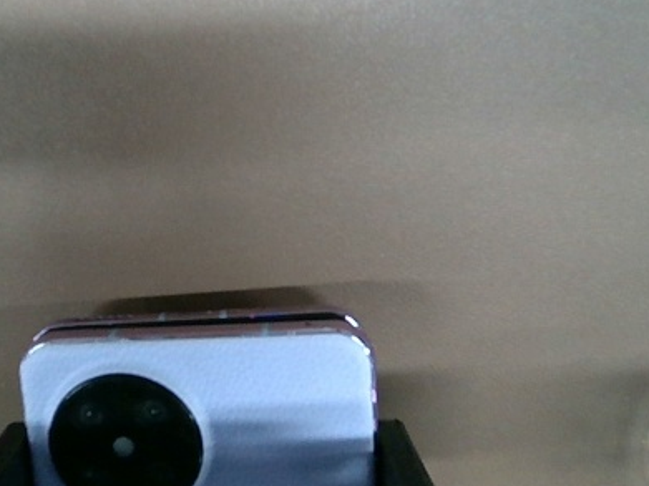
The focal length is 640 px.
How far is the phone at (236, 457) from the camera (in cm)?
13.4
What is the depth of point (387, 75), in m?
0.139
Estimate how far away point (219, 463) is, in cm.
13.4
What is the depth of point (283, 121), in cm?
14.2
